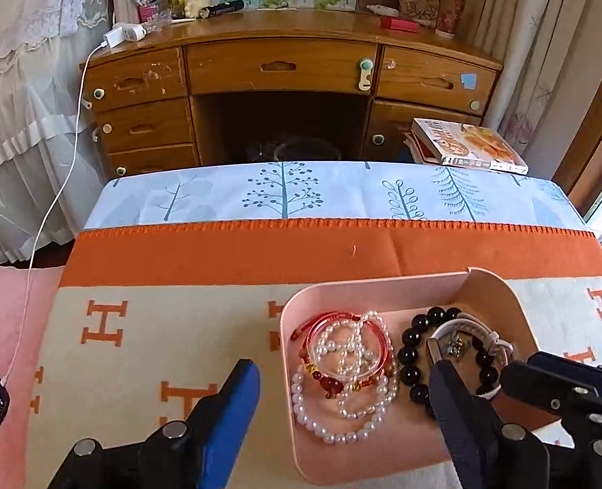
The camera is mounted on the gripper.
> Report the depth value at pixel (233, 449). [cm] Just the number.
7.7
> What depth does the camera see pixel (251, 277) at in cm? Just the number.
27.8
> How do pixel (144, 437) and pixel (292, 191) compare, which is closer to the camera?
pixel (144, 437)
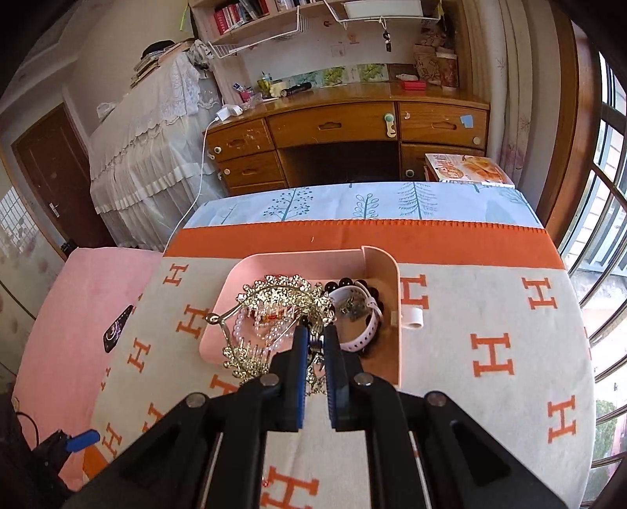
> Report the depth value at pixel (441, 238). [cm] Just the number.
27.2
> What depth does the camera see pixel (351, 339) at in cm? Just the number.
21.9
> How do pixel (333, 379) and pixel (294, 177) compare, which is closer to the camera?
pixel (333, 379)
